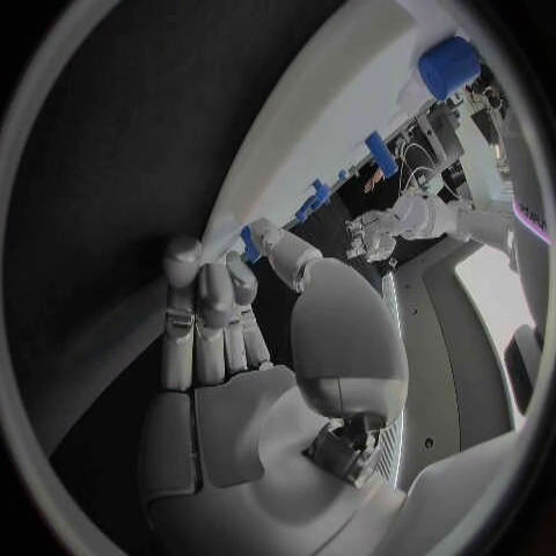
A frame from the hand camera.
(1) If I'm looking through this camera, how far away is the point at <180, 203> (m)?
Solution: about 0.061 m
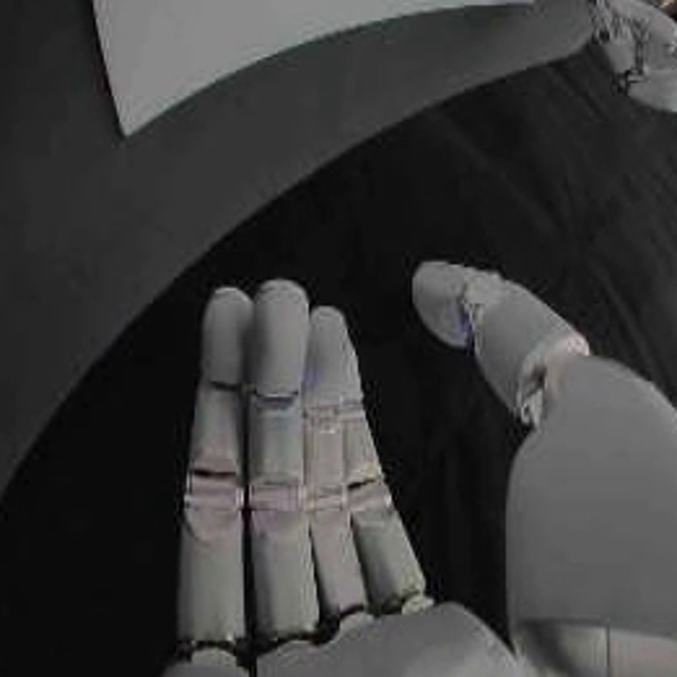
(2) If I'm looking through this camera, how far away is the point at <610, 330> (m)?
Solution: about 0.770 m
